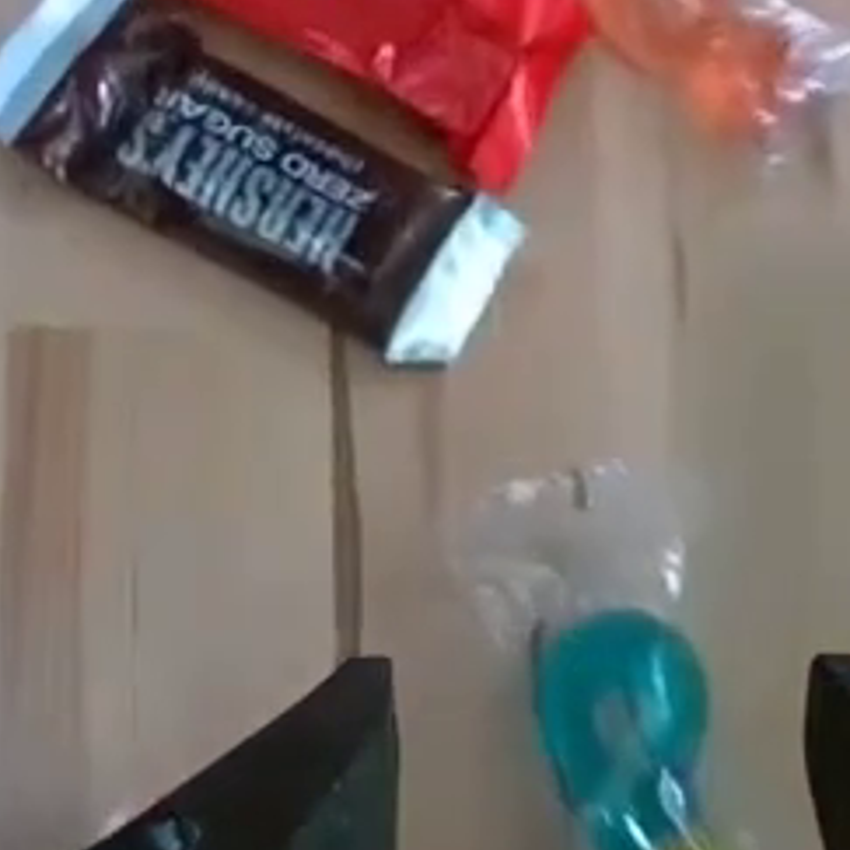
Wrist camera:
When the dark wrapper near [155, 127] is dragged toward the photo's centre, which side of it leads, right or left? right
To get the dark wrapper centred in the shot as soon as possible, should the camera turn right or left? left
